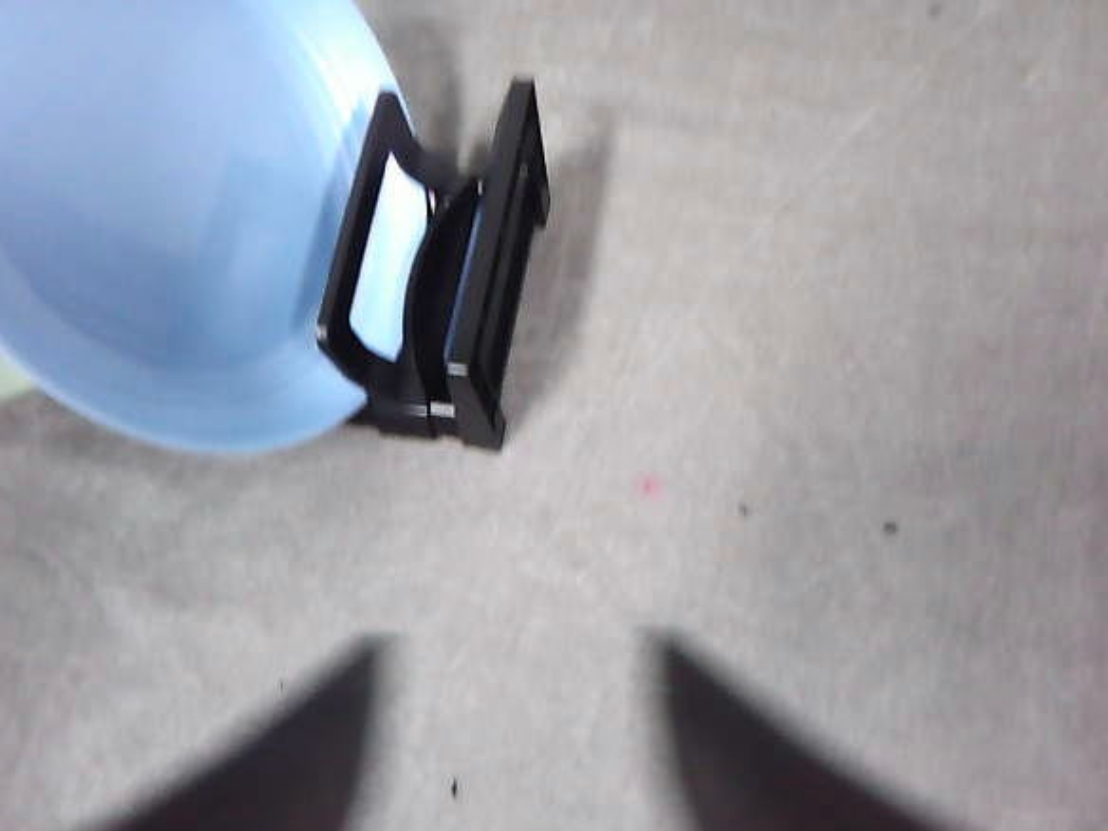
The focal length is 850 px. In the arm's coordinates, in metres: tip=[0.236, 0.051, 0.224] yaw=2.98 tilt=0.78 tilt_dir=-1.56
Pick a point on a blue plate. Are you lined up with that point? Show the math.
Blue plate: at (128, 169)
Going straight down, the gripper lands at: (610, 751)
Error right in the image: about -0.152 m
Error up in the image: about 0.184 m
Image right, in the arm's axes = (cos(yaw), sin(yaw)) = (cos(2.98), sin(2.98)) = (-0.987, 0.161)
Image up, in the arm's axes = (-sin(yaw), cos(yaw)) = (-0.161, -0.987)
Move = error right * image right + error up * image up = -0.152 * (-0.987, 0.161) + 0.184 * (-0.161, -0.987) = (0.120, -0.206) m
New position = tip + move = (0.236, 0.051) + (0.120, -0.206) = (0.356, -0.155) m
Distance to move = sqrt(0.120^2 + (-0.206)^2) = 0.238 m
Lined up (within 0.02 m)? 0.238 >= 0.02, so no
